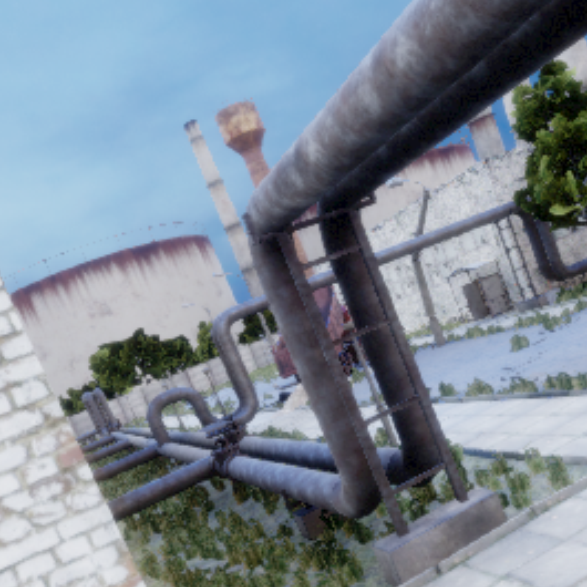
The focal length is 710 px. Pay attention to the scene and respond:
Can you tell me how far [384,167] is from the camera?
26.1 feet

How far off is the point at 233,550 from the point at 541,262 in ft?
90.7

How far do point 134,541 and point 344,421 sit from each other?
11.7 metres

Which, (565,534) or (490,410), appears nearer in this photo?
(565,534)

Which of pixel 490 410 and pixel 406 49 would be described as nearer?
pixel 406 49

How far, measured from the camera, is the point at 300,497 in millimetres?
11758

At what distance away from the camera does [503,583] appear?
7608mm

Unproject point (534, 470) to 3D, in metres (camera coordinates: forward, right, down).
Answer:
(10.81, 3.93, 2.88)

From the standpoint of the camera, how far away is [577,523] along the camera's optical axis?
8.38 meters

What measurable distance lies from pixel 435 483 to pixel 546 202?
73.1 feet

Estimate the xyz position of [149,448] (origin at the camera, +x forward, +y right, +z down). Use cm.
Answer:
(3045, -602, 680)

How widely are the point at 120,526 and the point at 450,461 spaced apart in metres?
15.4

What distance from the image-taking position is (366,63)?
5591mm

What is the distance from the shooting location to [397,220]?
46.9m

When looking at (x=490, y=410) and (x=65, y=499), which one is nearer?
(x=65, y=499)

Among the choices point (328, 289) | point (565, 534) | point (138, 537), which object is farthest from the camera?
point (328, 289)

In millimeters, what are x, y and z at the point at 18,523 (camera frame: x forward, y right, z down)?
(7762, -2952, 2550)

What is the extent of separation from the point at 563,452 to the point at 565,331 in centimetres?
1391

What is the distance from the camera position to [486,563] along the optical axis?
834cm

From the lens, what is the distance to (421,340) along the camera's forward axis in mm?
43714

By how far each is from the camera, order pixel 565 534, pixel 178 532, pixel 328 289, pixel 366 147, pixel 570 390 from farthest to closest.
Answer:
1. pixel 328 289
2. pixel 178 532
3. pixel 570 390
4. pixel 565 534
5. pixel 366 147

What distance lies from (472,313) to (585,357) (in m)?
22.1

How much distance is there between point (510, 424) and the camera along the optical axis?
48.2ft
